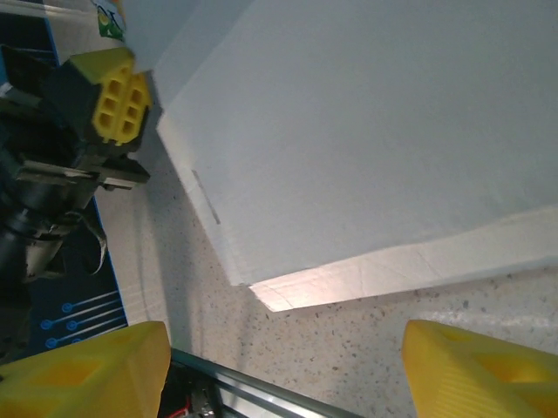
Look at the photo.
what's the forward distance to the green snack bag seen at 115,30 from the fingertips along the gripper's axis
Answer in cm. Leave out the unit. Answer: 35.7
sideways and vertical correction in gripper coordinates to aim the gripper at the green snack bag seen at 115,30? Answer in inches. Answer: left by 7.3, then up by 3.4
